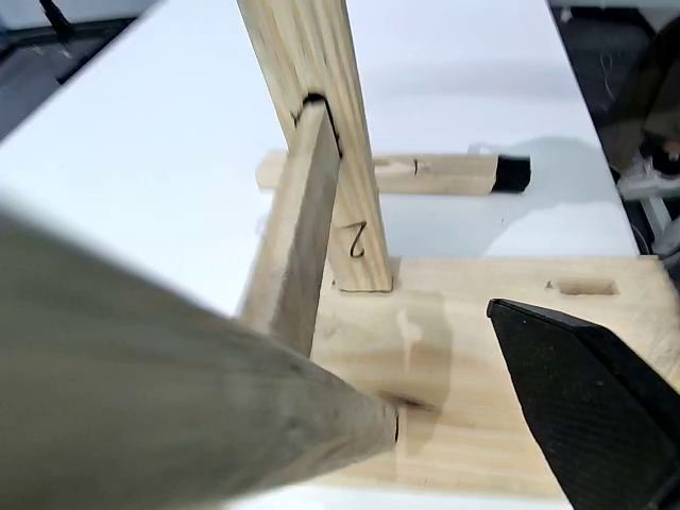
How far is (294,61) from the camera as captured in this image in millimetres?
101

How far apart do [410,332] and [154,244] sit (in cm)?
23.6

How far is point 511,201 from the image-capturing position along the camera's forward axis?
0.27m

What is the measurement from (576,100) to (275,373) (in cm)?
43.2

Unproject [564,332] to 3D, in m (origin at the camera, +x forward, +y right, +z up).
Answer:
(0.067, 0.047, -0.011)

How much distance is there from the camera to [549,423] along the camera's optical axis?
0.236 ft

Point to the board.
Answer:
(478,384)

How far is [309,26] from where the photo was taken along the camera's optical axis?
0.10 metres

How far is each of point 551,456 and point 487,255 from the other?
19.3cm

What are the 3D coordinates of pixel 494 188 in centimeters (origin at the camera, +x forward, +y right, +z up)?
(27.5, 13.2, 7.6)

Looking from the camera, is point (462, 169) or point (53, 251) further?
point (462, 169)

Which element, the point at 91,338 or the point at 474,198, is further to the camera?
the point at 474,198

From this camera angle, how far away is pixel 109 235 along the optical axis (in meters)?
0.30

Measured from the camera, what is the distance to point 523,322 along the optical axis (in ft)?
0.27

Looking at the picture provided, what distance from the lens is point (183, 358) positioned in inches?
1.41

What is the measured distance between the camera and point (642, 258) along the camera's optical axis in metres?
0.22

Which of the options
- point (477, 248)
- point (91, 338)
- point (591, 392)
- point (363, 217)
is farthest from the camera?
point (477, 248)

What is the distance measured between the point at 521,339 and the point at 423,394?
0.363ft
